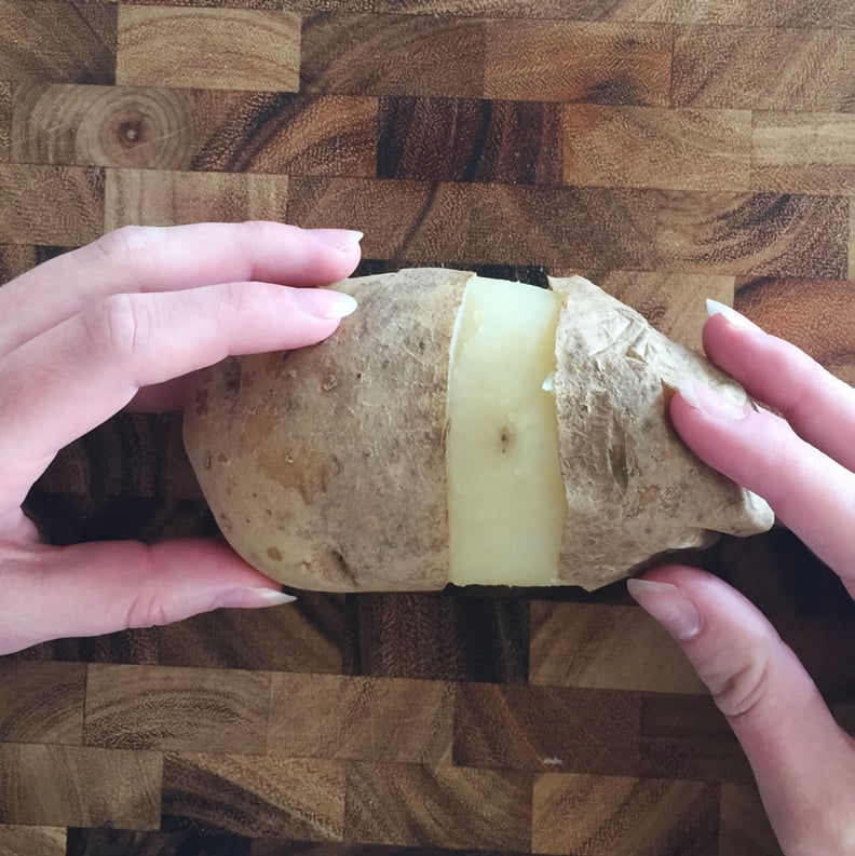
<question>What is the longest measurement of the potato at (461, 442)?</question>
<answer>4.9 in</answer>
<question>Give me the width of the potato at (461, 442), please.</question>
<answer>2.7 in</answer>
